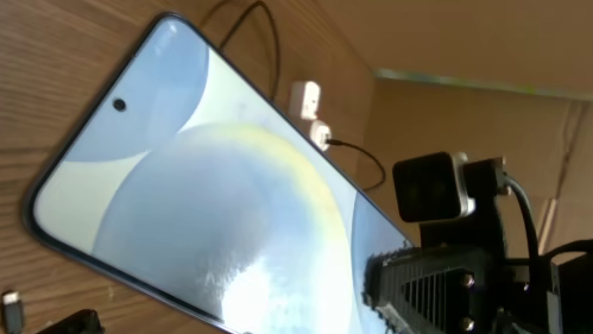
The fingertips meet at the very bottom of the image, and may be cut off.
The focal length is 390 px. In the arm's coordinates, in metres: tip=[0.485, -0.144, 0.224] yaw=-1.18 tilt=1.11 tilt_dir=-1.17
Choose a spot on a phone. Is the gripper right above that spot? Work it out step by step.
Phone: pixel (188, 196)
Going straight down, the gripper lands at: (191, 296)
Gap right in the image ≈ 0.013 m
Gap up in the image ≈ 0.023 m
Image right, in the arm's axes = (cos(yaw), sin(yaw)) = (cos(-1.18), sin(-1.18)) = (0.381, -0.925)
Image up, in the arm's axes = (-sin(yaw), cos(yaw)) = (0.925, 0.381)
Move = gap right * image right + gap up * image up = 0.013 * (0.381, -0.925) + 0.023 * (0.925, 0.381) = (0.026, -0.003) m
New position = tip + move = (0.485, -0.144) + (0.026, -0.003) = (0.511, -0.147) m
Length of the move = sqrt(0.026^2 + (-0.003)^2) = 0.026 m
Lined up (within 0.02 m)? 0.026 >= 0.02, so no
